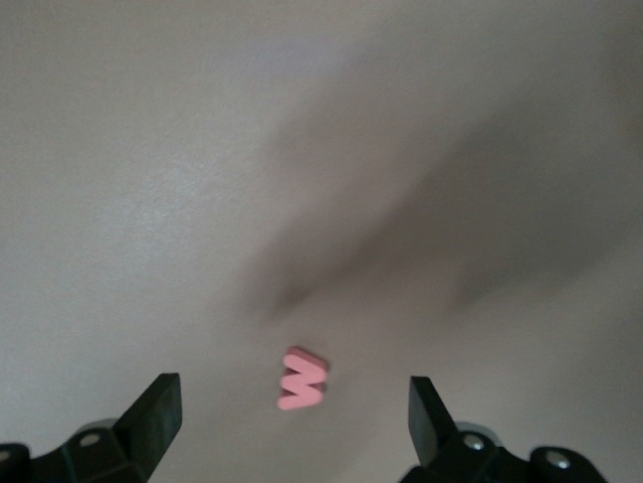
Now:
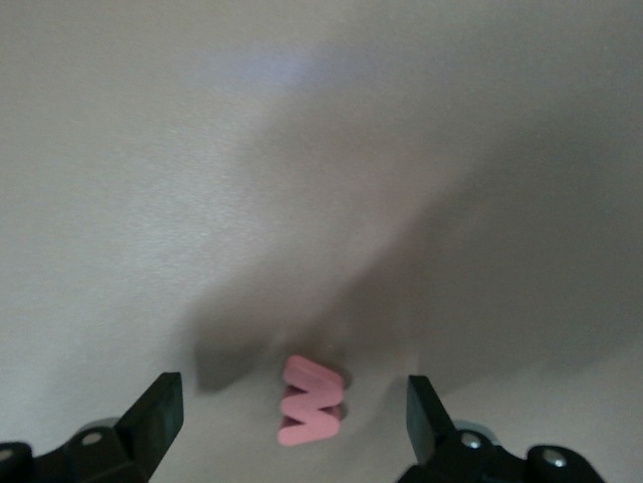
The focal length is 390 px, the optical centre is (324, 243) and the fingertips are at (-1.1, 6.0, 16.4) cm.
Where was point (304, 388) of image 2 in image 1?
[298, 370]
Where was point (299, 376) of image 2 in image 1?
[295, 362]
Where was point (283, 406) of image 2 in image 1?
[282, 382]
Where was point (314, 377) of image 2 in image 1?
[307, 363]
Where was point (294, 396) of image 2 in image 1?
[291, 376]
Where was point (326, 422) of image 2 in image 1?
[314, 394]
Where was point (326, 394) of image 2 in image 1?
[314, 375]
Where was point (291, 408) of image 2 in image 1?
[288, 383]
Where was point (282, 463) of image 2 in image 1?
[280, 422]
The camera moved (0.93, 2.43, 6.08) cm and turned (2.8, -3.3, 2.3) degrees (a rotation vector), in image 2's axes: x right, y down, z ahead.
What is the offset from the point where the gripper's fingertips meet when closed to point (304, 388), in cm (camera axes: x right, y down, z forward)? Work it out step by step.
In image 1: (298, 370)
Lens distortion: small
Corrected for the turn = (298, 370) rotated by (-2.8, 3.3, -2.3) degrees = (326, 392)
Parallax in x = 326 − 304 = 22 px
Pixels from centre = 326 − 324 = 2 px
Depth = (focal length × move right − pixels from centre × move ahead) ÷ parallax = (390 × 0.93 − 2 × 6.08) ÷ 22 = (362.7 − 12.16) ÷ 22 = 350.54 ÷ 22 = 15.9 cm
Right of the camera = (x − centre x) × depth ÷ focal length = (304 − 324) × 15.9 ÷ 390 = -0.8 cm
Down from the camera = (y − centre y) × depth ÷ focal length = (388 − 243) × 15.9 ÷ 390 = 5.9 cm
From the fingertips = (right, down, depth) − fingertips = (-0.8, 5.9, 15.9) − (-1.1, 6.0, 16.4) = (0.3, -0.1, -0.5) cm
Between the fingers? yes
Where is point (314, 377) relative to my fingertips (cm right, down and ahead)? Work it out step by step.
In image 1: (307, 363)
Lens distortion: small
Corrected for the turn = (307, 363) rotated by (-2.8, 3.3, -2.3) degrees = (335, 384)
Parallax in x = 335 − 314 = 21 px
Pixels from centre = 335 − 324 = 11 px
Depth = (focal length × move right − pixels from centre × move ahead) ÷ parallax = (390 × 0.93 − 11 × 6.08) ÷ 21 = (362.7 − 66.88) ÷ 21 = 295.82 ÷ 21 = 14.1 cm
Right of the camera = (x − centre x) × depth ÷ focal length = (314 − 324) × 14.1 ÷ 390 = -0.4 cm
Down from the camera = (y − centre y) × depth ÷ focal length = (377 − 243) × 14.1 ÷ 390 = 4.8 cm
From the fingertips = (right, down, depth) − fingertips = (-0.4, 4.8, 14.1) − (-1.1, 6.0, 16.4) = (0.7, -1.2, -2.3) cm
Between the fingers? maybe
